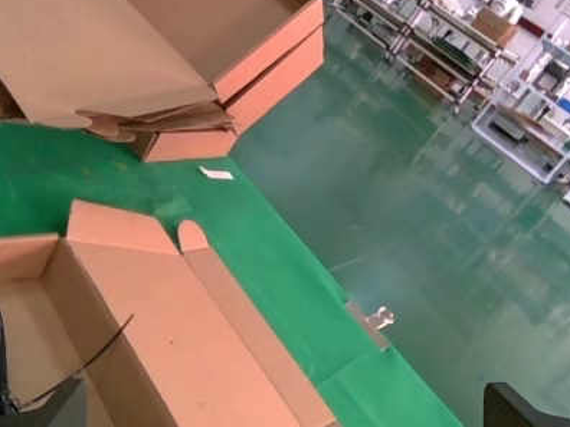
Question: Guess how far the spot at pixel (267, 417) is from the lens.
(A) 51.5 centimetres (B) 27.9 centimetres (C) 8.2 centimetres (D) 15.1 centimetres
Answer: A

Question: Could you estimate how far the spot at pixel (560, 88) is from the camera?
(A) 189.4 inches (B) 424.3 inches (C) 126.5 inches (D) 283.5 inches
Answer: A

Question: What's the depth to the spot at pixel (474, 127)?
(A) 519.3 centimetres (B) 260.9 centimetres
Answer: A

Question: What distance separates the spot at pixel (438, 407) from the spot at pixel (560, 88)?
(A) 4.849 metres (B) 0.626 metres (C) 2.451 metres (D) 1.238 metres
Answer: A

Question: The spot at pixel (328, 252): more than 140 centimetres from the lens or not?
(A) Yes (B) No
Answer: A

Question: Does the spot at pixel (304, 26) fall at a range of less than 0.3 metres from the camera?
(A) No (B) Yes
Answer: A

